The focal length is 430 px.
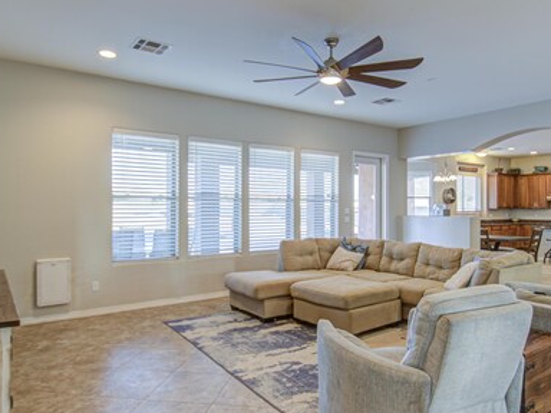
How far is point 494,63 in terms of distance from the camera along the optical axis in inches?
184

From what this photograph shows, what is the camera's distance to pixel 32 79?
5108mm

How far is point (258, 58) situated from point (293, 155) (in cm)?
270

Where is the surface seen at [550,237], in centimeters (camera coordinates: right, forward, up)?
(725, 1086, -81)

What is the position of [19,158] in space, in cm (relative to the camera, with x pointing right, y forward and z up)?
(-287, 503, 54)

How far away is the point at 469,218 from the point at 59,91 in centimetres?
654

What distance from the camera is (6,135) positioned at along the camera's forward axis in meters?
4.96

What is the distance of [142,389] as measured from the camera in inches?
129

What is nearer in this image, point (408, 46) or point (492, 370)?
point (492, 370)

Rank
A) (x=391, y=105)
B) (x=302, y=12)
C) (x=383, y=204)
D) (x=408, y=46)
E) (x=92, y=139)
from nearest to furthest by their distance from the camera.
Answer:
(x=302, y=12)
(x=408, y=46)
(x=92, y=139)
(x=391, y=105)
(x=383, y=204)

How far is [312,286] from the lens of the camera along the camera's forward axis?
4.79 metres

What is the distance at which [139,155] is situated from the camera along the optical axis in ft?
19.1

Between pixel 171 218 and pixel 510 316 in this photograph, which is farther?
pixel 171 218

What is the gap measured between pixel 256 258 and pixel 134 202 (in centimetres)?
203

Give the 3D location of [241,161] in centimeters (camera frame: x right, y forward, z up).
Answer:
(-51, 665, 70)

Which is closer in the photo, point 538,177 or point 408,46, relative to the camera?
point 408,46

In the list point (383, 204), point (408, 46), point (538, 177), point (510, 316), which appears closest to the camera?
point (510, 316)

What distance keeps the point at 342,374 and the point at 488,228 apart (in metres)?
11.6

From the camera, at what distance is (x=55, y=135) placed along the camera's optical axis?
5.23 m

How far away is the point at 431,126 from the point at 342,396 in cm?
686

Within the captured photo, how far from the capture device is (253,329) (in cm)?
472

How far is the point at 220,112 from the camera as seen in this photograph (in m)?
6.47

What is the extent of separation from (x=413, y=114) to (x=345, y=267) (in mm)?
3171
